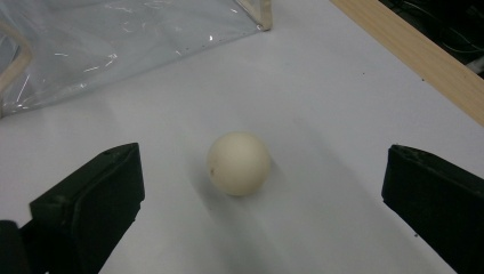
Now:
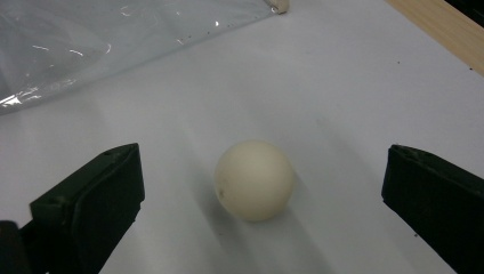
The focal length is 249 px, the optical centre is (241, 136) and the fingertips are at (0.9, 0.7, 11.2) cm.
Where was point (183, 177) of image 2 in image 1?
[180, 164]
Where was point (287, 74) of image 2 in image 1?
[269, 82]
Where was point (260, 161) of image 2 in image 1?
[243, 147]
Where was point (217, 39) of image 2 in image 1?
[211, 51]
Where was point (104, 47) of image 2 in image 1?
[112, 56]
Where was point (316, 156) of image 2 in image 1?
[292, 149]
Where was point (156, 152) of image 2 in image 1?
[158, 144]
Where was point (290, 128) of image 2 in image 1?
[271, 126]
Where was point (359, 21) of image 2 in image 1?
[332, 38]
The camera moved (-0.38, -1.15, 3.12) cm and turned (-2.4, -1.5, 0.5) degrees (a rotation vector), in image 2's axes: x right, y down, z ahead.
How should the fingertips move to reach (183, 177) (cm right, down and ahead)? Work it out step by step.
In image 1: (180, 164)
Lens distortion: small
Without the rotation = (180, 164) rotated by (2.4, 1.5, -0.5) degrees = (187, 154)
Shift in y = 154 - 177 = -23 px
Pixels from centre = 154 - 136 = 18 px
Depth = (focal length · move down - pixels from centre · move ahead) / shift = (249 · (-1.15) - 18 · 3.12) / (-23) = (-286.35 - 56.16) / (-23) = -342.51 / (-23) = 14.9 cm
Right of the camera = (x - centre x) · depth / focal length = (183 - 241) · 14.9 / 249 = -3.5 cm
Down from the camera = (y - centre y) · depth / focal length = (177 - 136) · 14.9 / 249 = 2.5 cm
From the fingertips = (right, down, depth) - fingertips = (-3.5, 2.5, 14.9) - (0.9, 0.7, 11.2) = (-4.4, 1.8, 3.7) cm
Would the fingertips close on that exact spot? no
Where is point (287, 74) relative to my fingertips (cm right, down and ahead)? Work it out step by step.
In image 1: (269, 82)
Lens distortion: small, but the parallax is too slight for a reliable depth
Depth ≈ 18.3 cm
Right of the camera = (x - centre x) · depth / focal length = (287 - 241) · 18.3 / 249 = 3.4 cm
Down from the camera = (y - centre y) · depth / focal length = (74 - 136) · 18.3 / 249 = -4.6 cm
From the fingertips = (right, down, depth) - fingertips = (3.4, -4.6, 18.3) - (0.9, 0.7, 11.2) = (2.5, -5.3, 7.1) cm
Would the fingertips close on that exact spot? no
